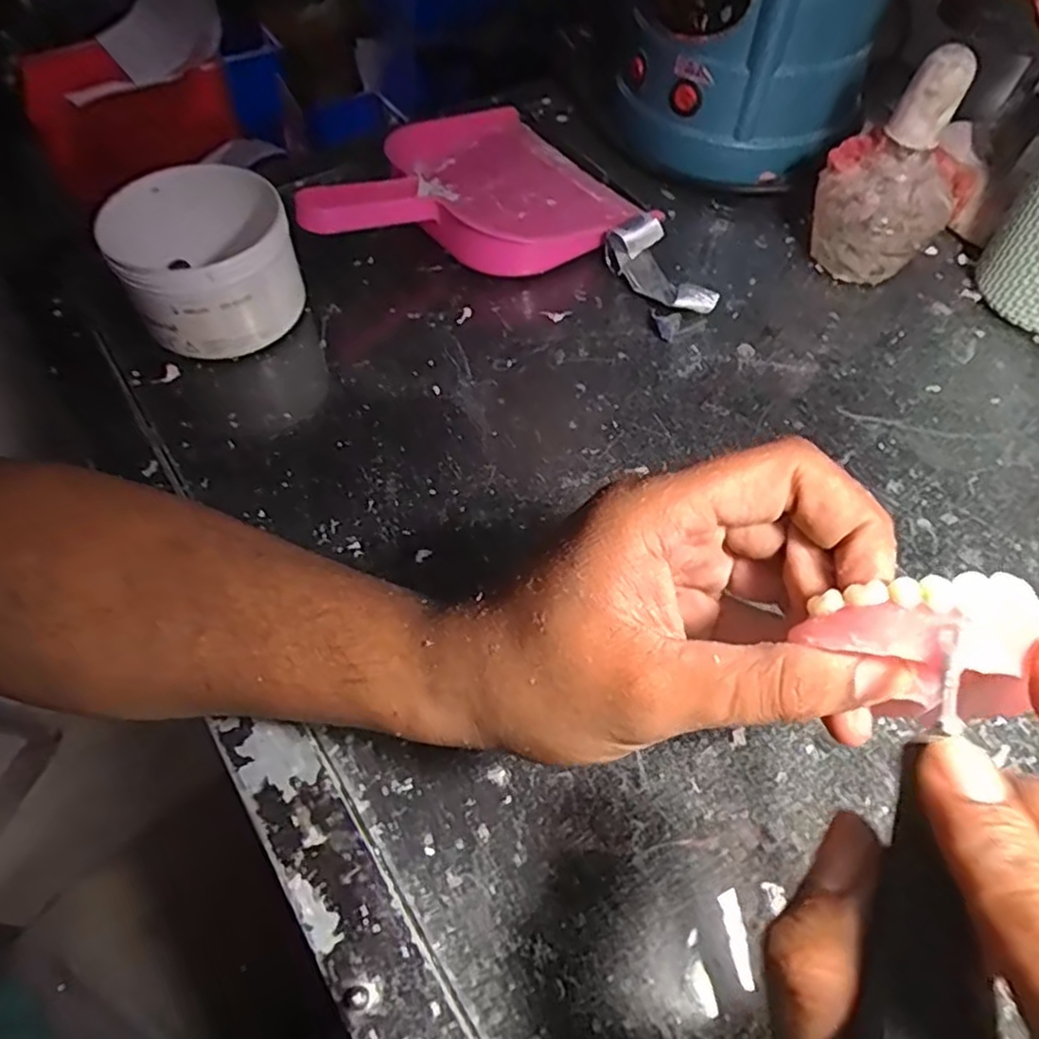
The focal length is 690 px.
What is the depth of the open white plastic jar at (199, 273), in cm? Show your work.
Endpoints: (105, 262), (299, 263)
Real span ≈ 10.8 cm
Span in the image = √((299 - 105)² + (263 - 262)²) = 194 px
Depth = focal length · real span / span in the image = 690 · 10.8 / 194 = 38.4 cm
